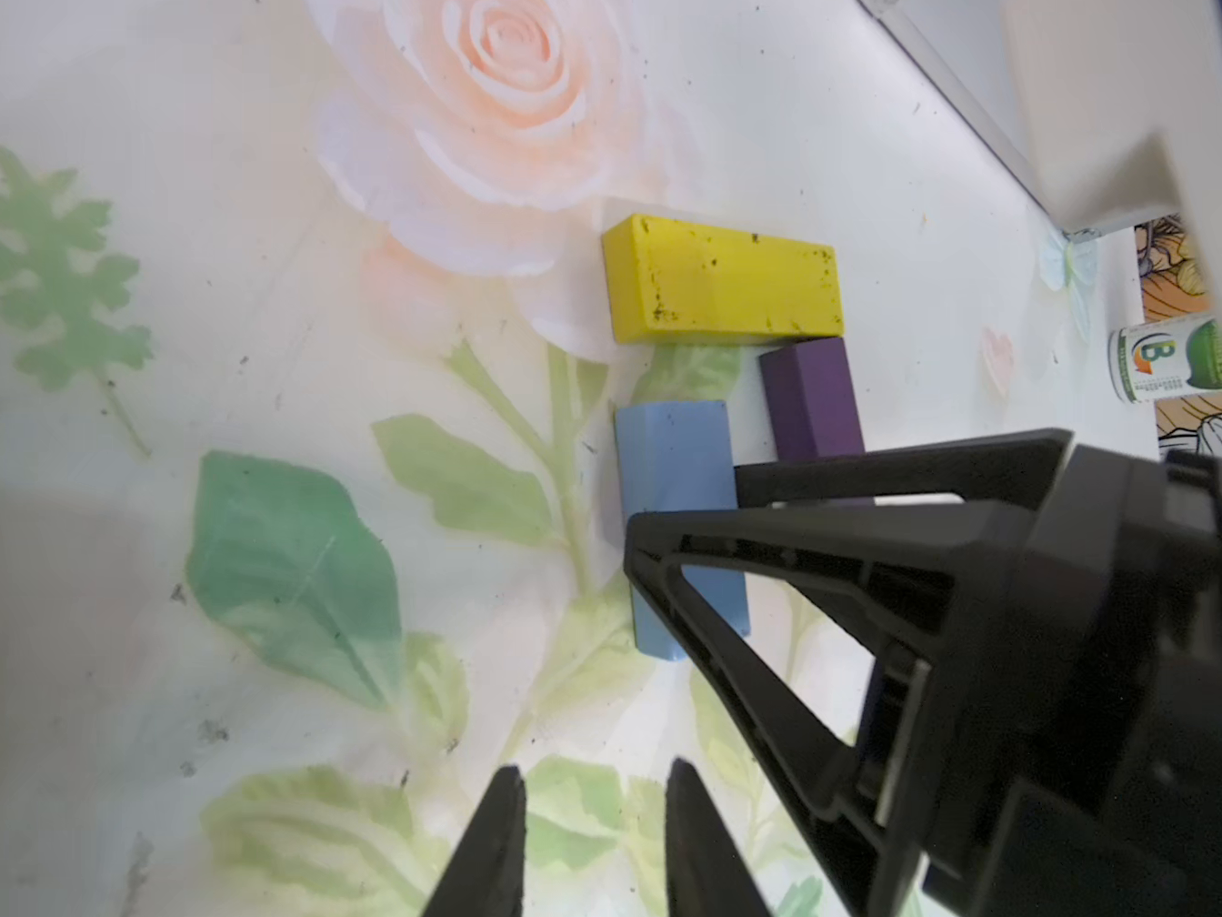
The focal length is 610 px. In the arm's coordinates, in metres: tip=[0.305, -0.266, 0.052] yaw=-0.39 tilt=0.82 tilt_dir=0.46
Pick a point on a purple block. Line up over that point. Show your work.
Purple block: pixel (811, 396)
Spot straight below the gripper: (477, 725)
Error right in the image ~ 0.107 m
Error up in the image ~ 0.079 m
Image right, in the arm's axes = (cos(yaw), sin(yaw)) = (cos(-0.39), sin(-0.39)) = (0.925, -0.380)
Image up, in the arm's axes = (-sin(yaw), cos(yaw)) = (0.380, 0.925)
Move = error right * image right + error up * image up = 0.107 * (0.925, -0.380) + 0.079 * (0.380, 0.925) = (0.129, 0.032) m
Target = tip + move = (0.305, -0.266) + (0.129, 0.032) = (0.434, -0.234) m
Distance to move = sqrt(0.129**2 + 0.032**2) = 0.133 m
Lined up before the move (within 0.02 m)? 0.133 >= 0.02, so no
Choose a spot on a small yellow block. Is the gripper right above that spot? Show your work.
Small yellow block: pixel (707, 286)
Spot straight below the gripper: (477, 725)
Error right in the image ~ 0.062 m
Error up in the image ~ 0.102 m
Image right, in the arm's axes = (cos(yaw), sin(yaw)) = (cos(-0.39), sin(-0.39)) = (0.925, -0.380)
Image up, in the arm's axes = (-sin(yaw), cos(yaw)) = (0.380, 0.925)
Move = error right * image right + error up * image up = 0.062 * (0.925, -0.380) + 0.102 * (0.380, 0.925) = (0.096, 0.071) m
Target = tip + move = (0.305, -0.266) + (0.096, 0.071) = (0.401, -0.195) m
Distance to move = sqrt(0.096**2 + 0.071**2) = 0.119 m
Lined up (within 0.02 m)? 0.119 >= 0.02, so no
